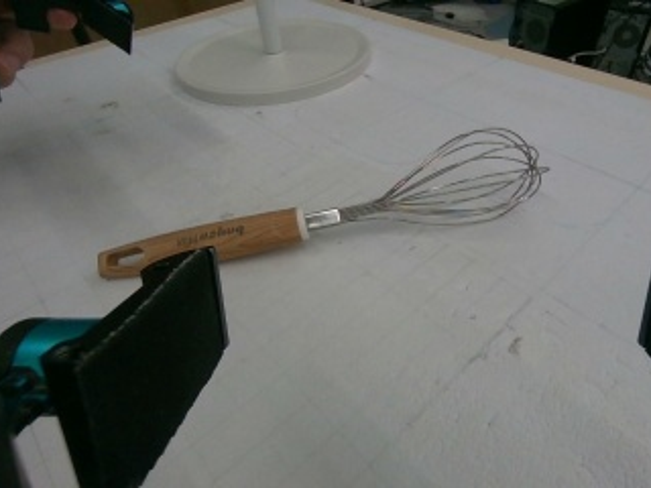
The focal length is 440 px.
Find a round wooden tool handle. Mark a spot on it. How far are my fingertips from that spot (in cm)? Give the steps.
Where the fingertips would meet: at (419, 269), depth ≈ 11.2 cm
Round wooden tool handle: at (245, 236), depth ≈ 25.2 cm
Forward = object depth − fingertip depth = 25.2 − 11.2 = 14.0 cm
Right of the fingertips ≈ -8.8 cm
Down from the fingertips ≈ -1.0 cm
Total distance = √(forward² + right² + down²) = √(14.0² + (-8.8)² + (-1.0)²) = 16.6 cm
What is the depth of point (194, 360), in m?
0.076
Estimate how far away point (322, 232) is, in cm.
28.0
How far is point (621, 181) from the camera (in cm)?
30.3
